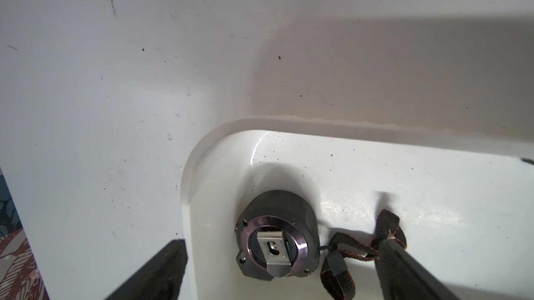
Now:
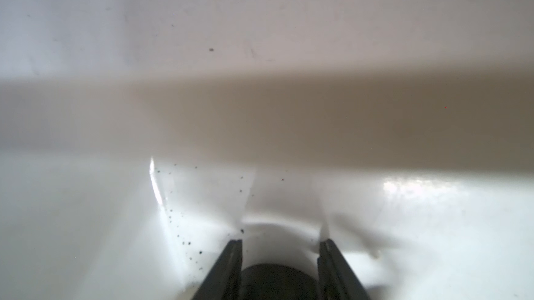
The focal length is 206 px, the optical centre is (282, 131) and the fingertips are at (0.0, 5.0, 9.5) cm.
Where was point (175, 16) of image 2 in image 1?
[284, 78]
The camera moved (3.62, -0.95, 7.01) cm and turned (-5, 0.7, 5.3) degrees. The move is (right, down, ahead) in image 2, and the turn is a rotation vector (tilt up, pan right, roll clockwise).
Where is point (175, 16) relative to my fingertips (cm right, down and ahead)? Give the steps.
Match in image 1: (284, 78)
Lens distortion: small
With the camera's turn undone = (284, 78) rotated by (5, -0.7, -5.3) degrees = (276, 59)
Disparity in x = 276 - 175 = 101 px
Pixels from centre = 276 - 282 = -6 px
Depth = (focal length * move right - pixels from centre * move ahead) / disparity = (206 * 3.62 - (-6) * 7.01) / 101 = (745.72 - (-42.06)) / 101 = 787.78 / 101 = 7.8 cm
Right of the camera: about -4.0 cm
Down from the camera: about -4.1 cm
From the fingertips = (right, down, depth) - fingertips = (-4.0, -4.1, 7.8) - (0.0, 5.0, 9.5) = (-4.0, -9.1, -1.7) cm
Between the fingers? no
